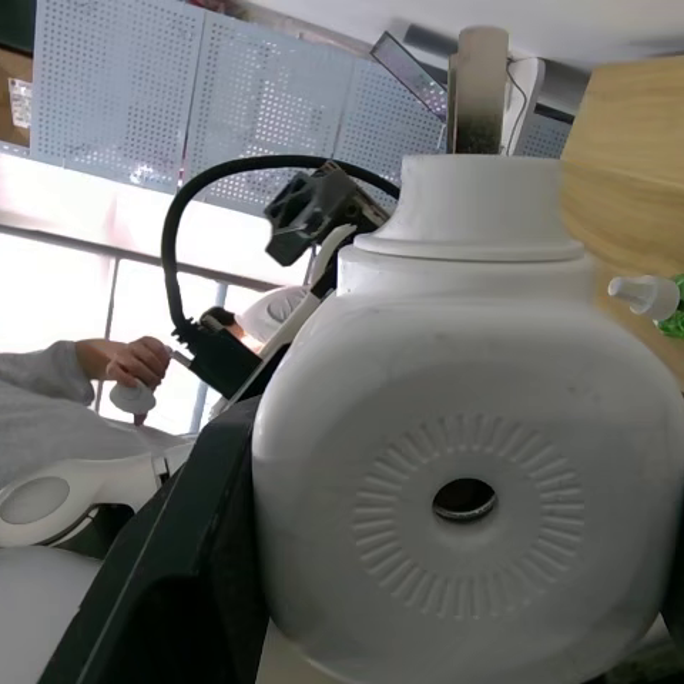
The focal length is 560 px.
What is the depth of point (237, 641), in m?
0.06
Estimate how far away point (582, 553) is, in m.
0.07
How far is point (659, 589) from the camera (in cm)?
7.4
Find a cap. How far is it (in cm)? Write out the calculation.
Location: (653, 295)
Opposite edges: (617, 298), (679, 298)
Size in the image = 679 - 617 = 62 px
Real size: about 3.9 cm
Distance = focal length * real size / size in the image = 560 * 3.9 / 62 = 35.2 cm
